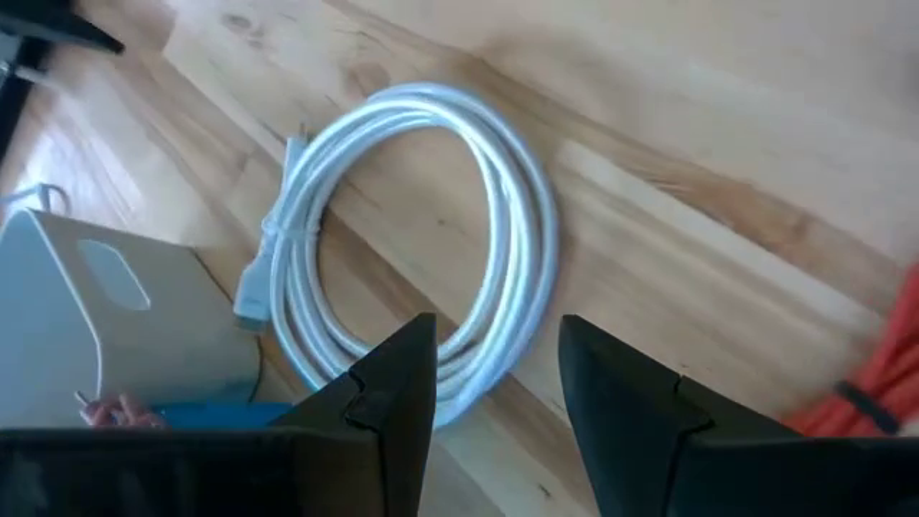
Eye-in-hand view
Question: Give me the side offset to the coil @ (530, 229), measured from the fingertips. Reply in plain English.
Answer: The lateral offset of the coil @ (530, 229) from the gripper fingertips is 0.6 inches to the right.

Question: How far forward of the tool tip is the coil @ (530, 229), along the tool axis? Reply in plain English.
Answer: Projected onto the approach axis, the distance from the fingertips to the coil @ (530, 229) comes to 2.7 inches.

